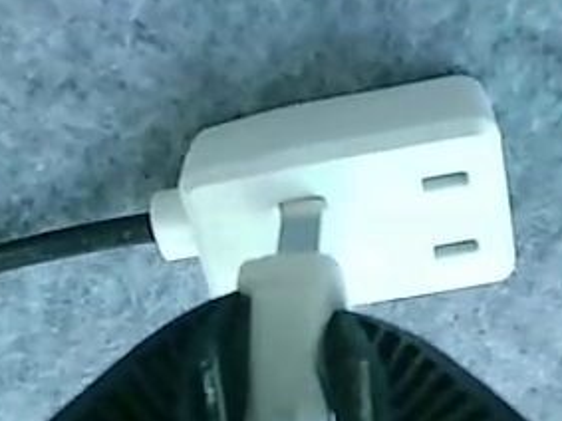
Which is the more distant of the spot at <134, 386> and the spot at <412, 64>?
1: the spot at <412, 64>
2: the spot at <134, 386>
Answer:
1
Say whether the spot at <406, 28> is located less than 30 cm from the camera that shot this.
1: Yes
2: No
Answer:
1
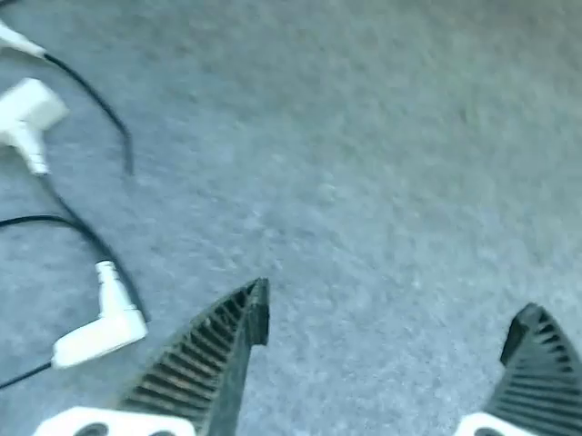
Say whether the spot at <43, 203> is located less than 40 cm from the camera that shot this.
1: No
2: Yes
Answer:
2
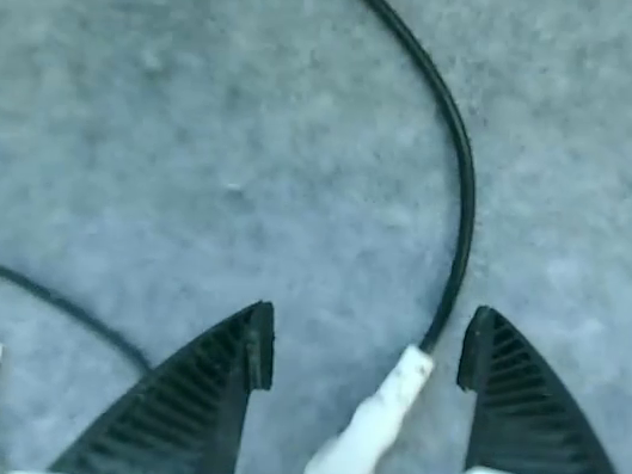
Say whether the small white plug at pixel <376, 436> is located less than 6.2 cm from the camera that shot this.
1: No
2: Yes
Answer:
1
